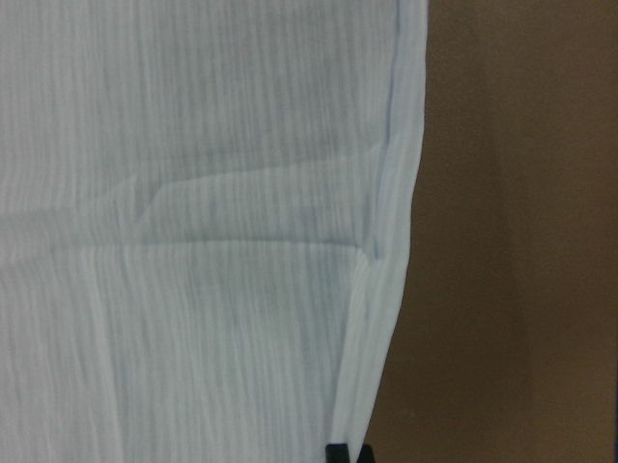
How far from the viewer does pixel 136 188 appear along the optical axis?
202 millimetres

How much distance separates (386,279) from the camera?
7.45 inches

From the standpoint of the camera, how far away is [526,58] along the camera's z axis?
7.39 inches

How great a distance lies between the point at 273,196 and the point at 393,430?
11.3 centimetres

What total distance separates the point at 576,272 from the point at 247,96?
15.9 cm

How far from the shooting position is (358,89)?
19.3cm

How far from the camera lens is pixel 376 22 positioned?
193 millimetres

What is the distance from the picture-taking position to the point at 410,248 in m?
0.191

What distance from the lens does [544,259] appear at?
0.186 metres

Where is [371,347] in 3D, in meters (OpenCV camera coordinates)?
(0.026, 0.050, 0.189)

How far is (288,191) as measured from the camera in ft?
0.638

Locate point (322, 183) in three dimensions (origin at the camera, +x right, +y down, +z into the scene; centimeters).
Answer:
(0.5, -2.0, 19.3)

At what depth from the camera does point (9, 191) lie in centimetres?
20.7

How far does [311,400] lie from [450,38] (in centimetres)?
16.7

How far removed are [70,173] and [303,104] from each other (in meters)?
0.111

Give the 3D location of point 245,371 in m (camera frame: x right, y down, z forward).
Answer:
(-0.028, 0.062, 0.195)

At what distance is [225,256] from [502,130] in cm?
13.0

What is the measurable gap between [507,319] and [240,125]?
141 millimetres
